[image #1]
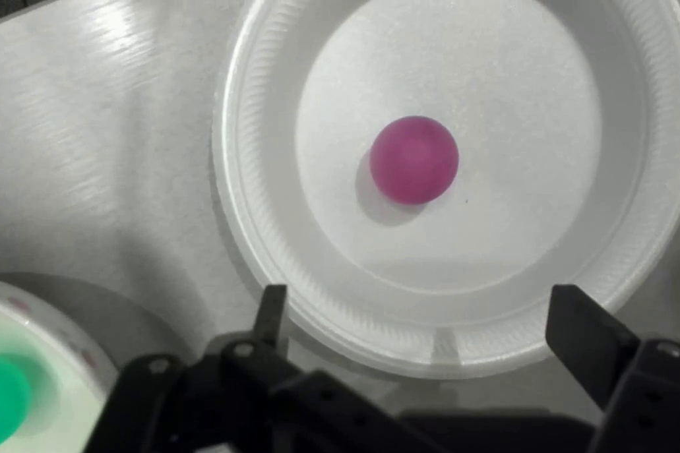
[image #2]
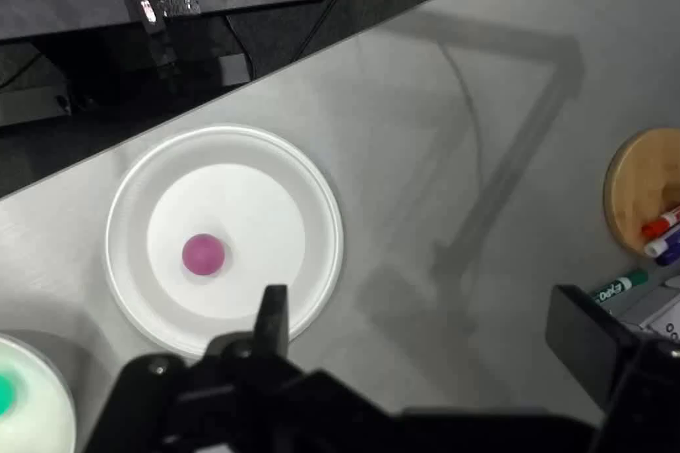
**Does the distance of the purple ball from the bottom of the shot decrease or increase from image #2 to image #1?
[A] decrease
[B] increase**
[B]

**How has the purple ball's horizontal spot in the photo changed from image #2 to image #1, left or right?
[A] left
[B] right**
[B]

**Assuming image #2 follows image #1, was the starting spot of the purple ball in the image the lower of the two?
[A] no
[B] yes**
[A]

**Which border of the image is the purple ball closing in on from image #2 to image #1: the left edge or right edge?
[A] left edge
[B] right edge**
[B]

